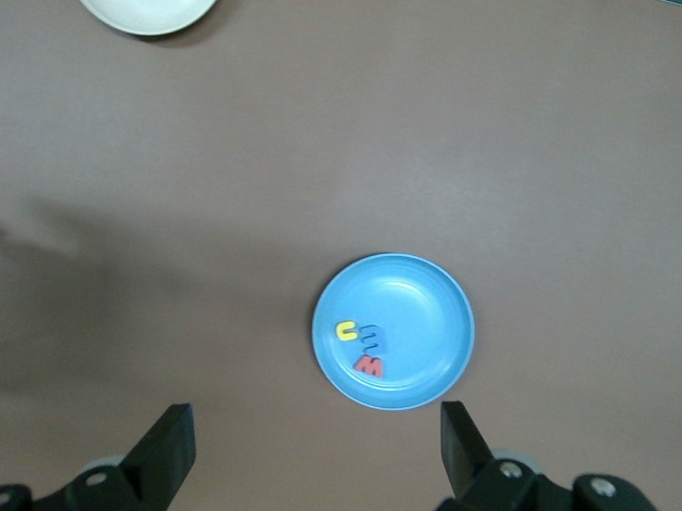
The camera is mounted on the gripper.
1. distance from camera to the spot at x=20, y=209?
Estimated at 54.1 cm.
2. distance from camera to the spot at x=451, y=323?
Estimated at 52.6 cm.
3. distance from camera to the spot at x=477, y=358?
Estimated at 53.5 cm.
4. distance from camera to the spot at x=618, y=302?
Estimated at 52.3 cm.
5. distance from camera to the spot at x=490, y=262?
Estimated at 52.5 cm.
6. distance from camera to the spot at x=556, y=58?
Estimated at 50.2 cm.
